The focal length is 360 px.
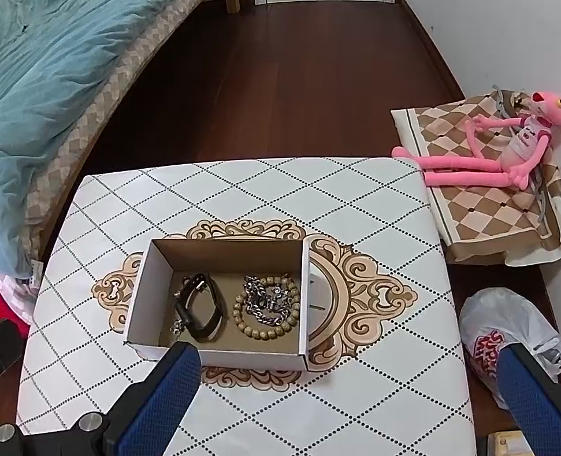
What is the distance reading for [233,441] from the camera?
0.32 m

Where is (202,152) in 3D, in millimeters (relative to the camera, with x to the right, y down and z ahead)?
(-285, -268, 1241)

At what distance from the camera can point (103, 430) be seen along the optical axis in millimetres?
68

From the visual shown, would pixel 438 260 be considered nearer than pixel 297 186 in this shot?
Yes

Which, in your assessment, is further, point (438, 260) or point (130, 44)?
point (130, 44)

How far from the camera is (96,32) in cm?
72.9

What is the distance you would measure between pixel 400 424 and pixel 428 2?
6.161ft

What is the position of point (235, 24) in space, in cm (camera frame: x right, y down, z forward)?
(-32.5, -123.0, 191.8)

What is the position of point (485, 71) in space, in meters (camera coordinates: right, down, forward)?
(0.662, -0.545, 0.972)

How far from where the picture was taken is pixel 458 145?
2.670 feet

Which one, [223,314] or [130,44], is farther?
[130,44]

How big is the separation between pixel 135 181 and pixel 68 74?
0.37 m

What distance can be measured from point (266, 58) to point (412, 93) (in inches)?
28.60

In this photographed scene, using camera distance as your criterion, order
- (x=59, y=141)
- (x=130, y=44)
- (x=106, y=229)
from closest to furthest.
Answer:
(x=106, y=229) < (x=59, y=141) < (x=130, y=44)

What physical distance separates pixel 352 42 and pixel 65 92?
147.2 cm

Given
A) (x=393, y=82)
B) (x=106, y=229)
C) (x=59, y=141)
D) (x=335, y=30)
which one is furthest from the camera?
(x=335, y=30)

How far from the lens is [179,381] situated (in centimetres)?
9.8

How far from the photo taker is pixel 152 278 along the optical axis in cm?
38.5

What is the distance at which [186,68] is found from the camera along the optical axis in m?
1.63

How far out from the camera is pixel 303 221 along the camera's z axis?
0.46 metres

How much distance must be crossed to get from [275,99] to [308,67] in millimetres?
285

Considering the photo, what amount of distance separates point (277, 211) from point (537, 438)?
1.395 ft

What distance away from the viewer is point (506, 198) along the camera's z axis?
71.1 centimetres
